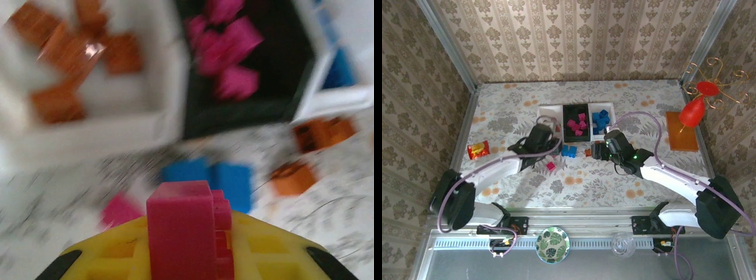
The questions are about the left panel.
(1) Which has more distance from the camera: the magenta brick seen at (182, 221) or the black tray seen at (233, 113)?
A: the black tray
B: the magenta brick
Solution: A: the black tray
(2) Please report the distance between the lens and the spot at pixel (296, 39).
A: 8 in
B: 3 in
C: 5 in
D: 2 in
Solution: A: 8 in
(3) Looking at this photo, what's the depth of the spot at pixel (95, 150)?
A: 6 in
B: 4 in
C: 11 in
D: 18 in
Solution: A: 6 in
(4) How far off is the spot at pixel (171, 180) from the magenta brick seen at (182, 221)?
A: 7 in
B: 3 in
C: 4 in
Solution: C: 4 in
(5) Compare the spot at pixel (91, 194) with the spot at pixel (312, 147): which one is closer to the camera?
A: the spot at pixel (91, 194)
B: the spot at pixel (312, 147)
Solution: A: the spot at pixel (91, 194)
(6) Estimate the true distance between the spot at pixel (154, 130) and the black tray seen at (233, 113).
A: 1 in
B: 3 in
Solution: B: 3 in
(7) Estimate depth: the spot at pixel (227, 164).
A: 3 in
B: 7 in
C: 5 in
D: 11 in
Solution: B: 7 in
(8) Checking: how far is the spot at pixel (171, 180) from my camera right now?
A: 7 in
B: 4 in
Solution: A: 7 in
